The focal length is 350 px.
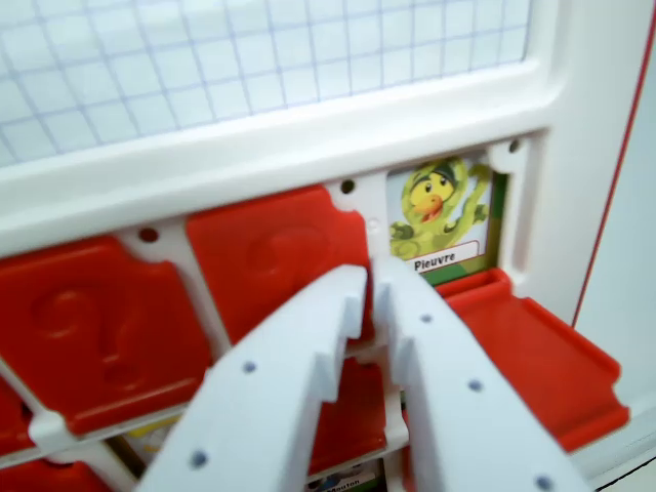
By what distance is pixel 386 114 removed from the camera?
5.4 cm

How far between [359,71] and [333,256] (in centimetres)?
2.9

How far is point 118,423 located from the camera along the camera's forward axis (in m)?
0.06

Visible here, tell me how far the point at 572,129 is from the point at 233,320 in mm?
69

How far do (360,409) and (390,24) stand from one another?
0.07 metres

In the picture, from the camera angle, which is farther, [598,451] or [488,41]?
[598,451]

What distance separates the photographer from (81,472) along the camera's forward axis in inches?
2.68

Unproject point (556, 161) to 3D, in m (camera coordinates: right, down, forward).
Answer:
(0.043, -0.013, 0.067)

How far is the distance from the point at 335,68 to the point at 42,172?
0.04m

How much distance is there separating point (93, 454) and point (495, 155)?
0.10 m

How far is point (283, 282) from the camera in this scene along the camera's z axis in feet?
0.20

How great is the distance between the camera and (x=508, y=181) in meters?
0.07

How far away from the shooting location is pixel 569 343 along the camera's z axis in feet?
0.21

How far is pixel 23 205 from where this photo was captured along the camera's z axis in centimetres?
4.6

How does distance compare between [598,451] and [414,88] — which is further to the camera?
[598,451]

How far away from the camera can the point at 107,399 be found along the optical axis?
0.06 meters

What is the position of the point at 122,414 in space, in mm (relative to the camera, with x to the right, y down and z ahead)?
(-37, 32, 63)

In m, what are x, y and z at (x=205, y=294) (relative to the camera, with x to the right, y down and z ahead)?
(-0.021, 0.010, 0.059)

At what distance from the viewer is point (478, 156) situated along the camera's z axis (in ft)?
0.22

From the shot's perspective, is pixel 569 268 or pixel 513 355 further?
pixel 569 268

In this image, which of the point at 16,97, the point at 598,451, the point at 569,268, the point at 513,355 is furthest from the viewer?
the point at 598,451

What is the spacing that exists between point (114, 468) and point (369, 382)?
0.06m

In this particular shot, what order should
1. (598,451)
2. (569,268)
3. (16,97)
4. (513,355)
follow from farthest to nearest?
(598,451)
(569,268)
(513,355)
(16,97)
